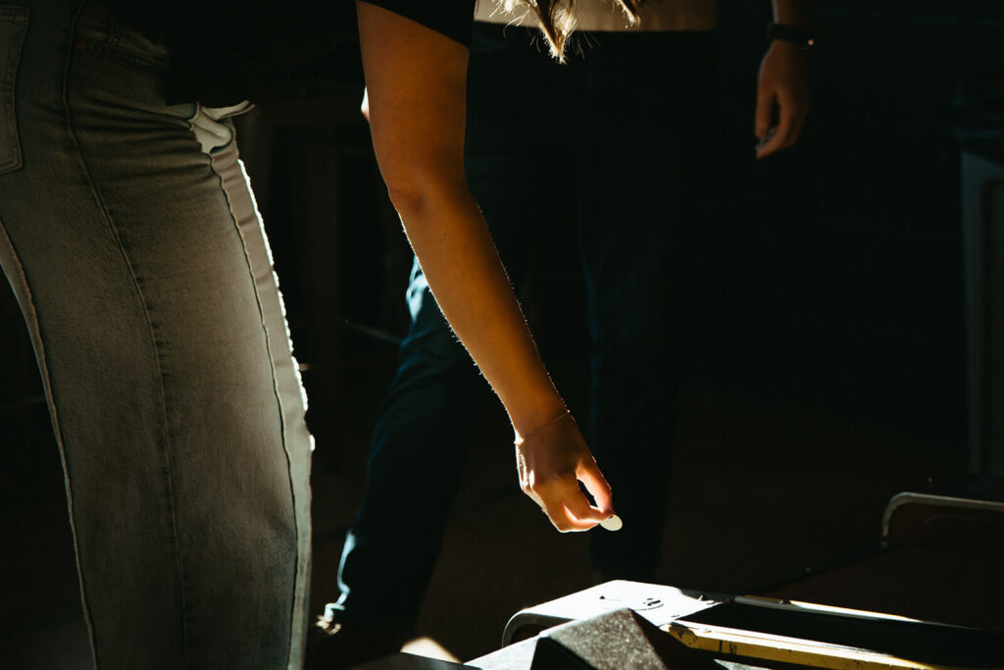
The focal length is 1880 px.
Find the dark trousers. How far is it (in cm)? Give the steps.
Pixel: (630, 255)
Opposite edges: (410, 622), (645, 34)
Apparent span = sqrt((645 - 410)^2 + (622 - 34)^2) = 633 px
True span ≈ 80.0 cm
Depth = focal length * true span / apparent span = 1880 * 80.0 / 633 = 237.6 cm
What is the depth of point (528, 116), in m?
2.35
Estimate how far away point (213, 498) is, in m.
1.73
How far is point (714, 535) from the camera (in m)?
3.03
